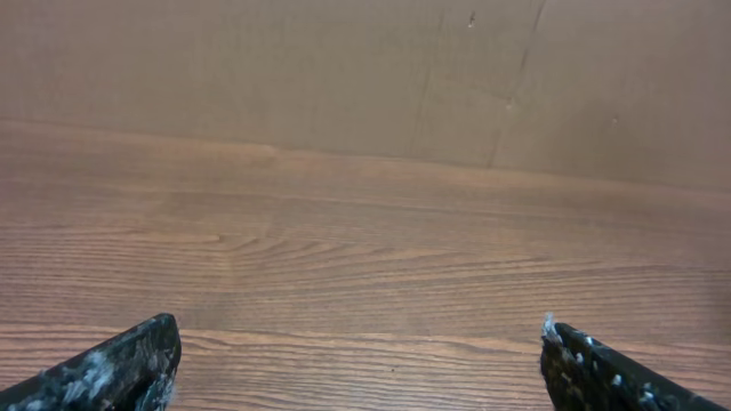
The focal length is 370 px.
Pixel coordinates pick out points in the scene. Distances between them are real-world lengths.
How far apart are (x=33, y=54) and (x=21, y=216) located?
0.291m

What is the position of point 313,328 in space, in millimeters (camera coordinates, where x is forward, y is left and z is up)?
(304, 44, -100)

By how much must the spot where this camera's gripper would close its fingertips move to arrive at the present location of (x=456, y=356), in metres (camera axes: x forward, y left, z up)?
(0.203, -0.073, -0.088)

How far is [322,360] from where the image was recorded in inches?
11.02

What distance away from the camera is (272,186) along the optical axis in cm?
49.3

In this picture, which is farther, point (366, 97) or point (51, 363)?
point (366, 97)

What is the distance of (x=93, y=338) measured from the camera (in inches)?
10.54

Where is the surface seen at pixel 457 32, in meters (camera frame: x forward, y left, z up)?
(0.548, -0.135, 0.258)

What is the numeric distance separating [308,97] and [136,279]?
1.193 feet

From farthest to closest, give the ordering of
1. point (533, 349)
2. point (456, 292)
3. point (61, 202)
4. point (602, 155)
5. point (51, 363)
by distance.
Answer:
point (602, 155)
point (61, 202)
point (456, 292)
point (533, 349)
point (51, 363)

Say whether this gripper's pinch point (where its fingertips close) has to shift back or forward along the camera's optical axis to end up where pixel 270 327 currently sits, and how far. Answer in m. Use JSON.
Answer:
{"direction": "forward", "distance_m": 0.204}

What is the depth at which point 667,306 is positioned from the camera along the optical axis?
0.391 m

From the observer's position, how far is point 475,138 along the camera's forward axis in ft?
2.080

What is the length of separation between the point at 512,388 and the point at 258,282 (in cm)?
22.9

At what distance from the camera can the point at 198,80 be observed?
55.2 centimetres

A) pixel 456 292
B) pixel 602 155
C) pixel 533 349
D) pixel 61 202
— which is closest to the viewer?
pixel 533 349

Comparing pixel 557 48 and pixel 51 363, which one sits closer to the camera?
pixel 51 363

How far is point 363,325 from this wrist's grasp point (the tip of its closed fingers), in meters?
0.228

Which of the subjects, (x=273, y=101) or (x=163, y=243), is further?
(x=273, y=101)

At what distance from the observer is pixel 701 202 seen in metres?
0.653

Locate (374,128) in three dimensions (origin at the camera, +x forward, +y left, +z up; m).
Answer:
(0.611, -0.012, 0.128)

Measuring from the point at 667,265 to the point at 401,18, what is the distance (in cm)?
48.0

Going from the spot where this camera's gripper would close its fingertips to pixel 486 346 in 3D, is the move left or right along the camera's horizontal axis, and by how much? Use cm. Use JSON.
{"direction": "right", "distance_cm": 10.2}

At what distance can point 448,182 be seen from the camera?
22.95 inches

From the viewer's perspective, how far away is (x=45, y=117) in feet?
1.837

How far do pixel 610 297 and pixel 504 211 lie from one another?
0.562 ft

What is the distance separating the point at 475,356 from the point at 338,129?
41.6cm
